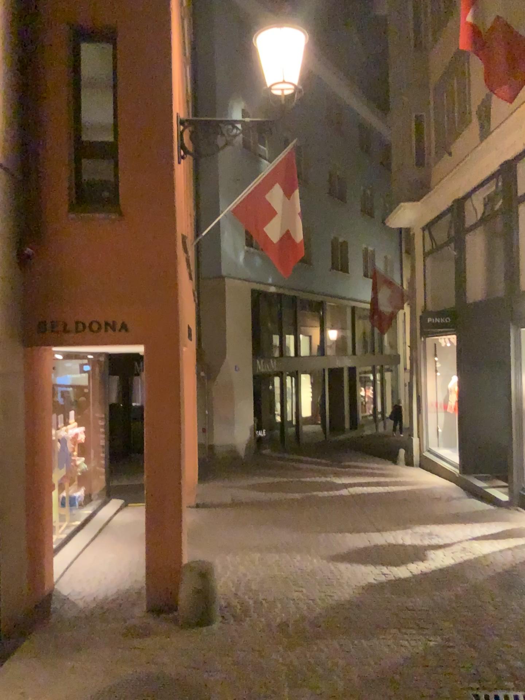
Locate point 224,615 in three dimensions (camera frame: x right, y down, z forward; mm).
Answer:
(-281, 2061, 4410)

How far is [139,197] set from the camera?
4738 mm

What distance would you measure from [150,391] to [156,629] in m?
1.73

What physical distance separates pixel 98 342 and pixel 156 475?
1167 mm

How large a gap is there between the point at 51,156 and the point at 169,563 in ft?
11.0

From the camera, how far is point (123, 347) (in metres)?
4.77

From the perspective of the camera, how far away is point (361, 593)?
4.83 meters

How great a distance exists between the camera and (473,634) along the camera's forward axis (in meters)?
4.11

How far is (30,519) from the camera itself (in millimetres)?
4438

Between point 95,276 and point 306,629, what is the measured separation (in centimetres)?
310

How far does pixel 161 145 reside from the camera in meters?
4.76

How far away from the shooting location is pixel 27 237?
15.1ft

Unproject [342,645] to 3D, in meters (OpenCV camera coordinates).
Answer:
(0.54, 2.03, 3.91)

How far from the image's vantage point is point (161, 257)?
473cm

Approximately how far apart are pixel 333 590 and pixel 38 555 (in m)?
2.39

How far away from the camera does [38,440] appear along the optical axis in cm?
457

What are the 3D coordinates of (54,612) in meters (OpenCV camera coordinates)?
(-1.55, 2.03, 4.38)
